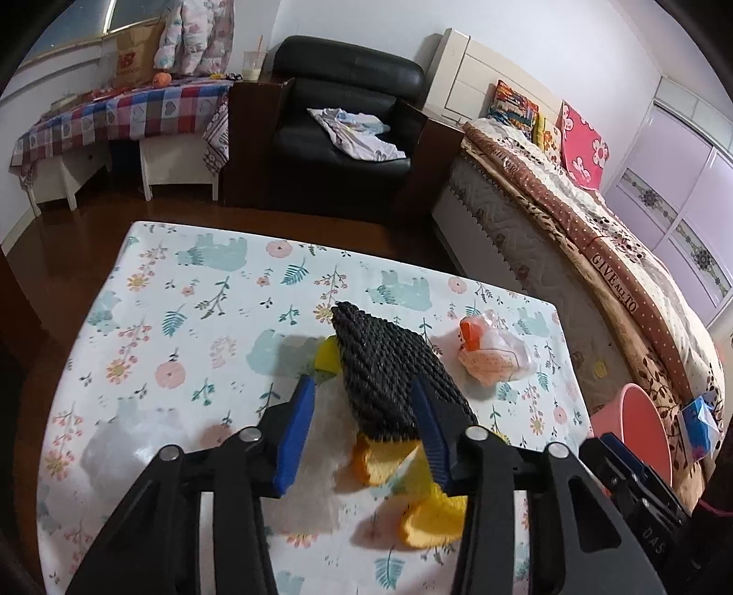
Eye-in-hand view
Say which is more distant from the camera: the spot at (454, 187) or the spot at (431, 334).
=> spot at (454, 187)
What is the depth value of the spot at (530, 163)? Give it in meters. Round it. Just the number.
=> 0.84
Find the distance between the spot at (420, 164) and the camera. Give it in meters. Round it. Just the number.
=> 1.01
